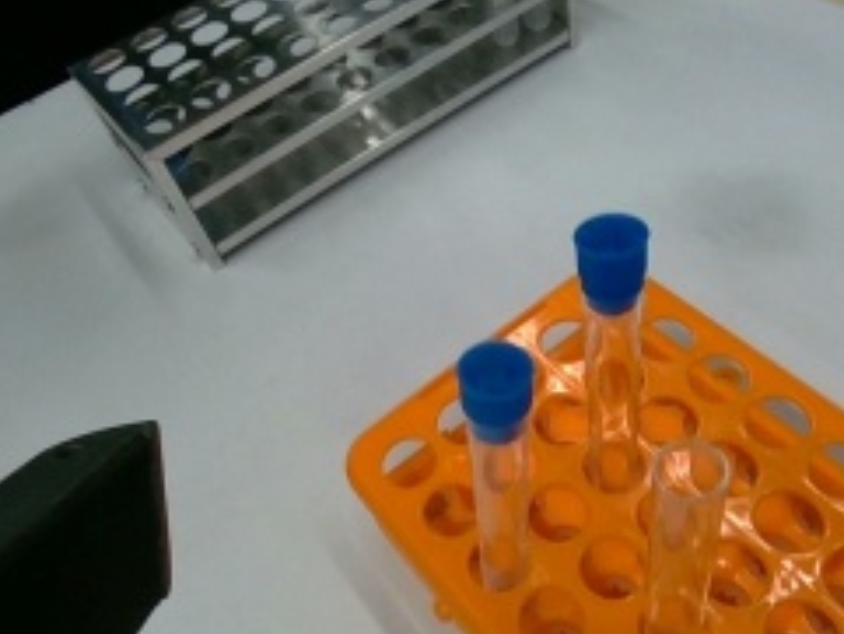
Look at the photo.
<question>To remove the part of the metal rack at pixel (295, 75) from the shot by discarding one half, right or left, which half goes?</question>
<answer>Left</answer>
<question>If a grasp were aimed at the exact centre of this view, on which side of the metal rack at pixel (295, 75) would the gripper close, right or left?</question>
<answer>Right</answer>
